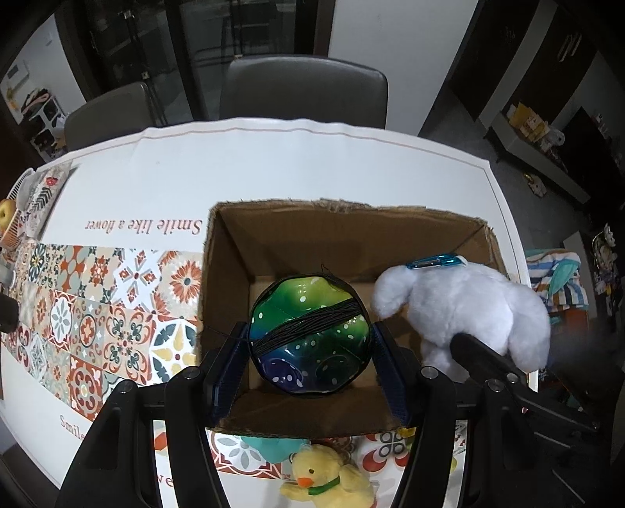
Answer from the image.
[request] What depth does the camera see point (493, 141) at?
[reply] About 1676 millimetres.
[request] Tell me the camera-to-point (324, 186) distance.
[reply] Depth: 364 millimetres.
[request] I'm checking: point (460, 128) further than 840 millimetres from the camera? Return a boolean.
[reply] true
